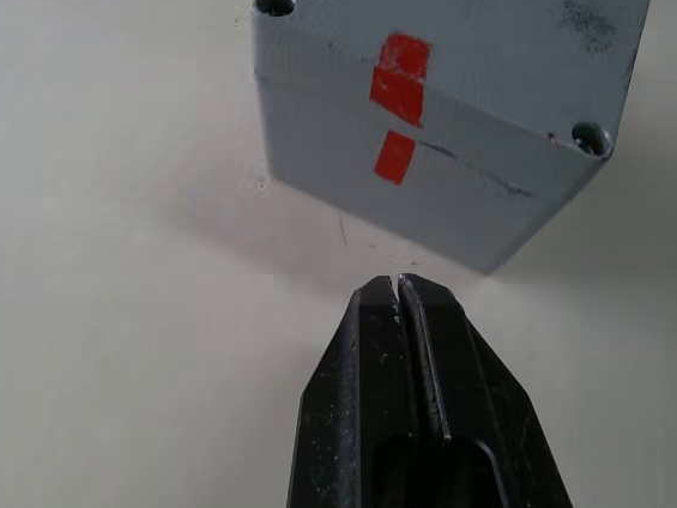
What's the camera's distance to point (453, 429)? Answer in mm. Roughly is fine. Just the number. 57
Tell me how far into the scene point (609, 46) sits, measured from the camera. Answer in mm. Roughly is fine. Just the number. 100
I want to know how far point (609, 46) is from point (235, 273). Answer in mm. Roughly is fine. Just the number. 107
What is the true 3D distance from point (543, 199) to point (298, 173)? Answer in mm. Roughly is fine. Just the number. 67
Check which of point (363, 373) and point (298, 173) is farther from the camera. point (298, 173)
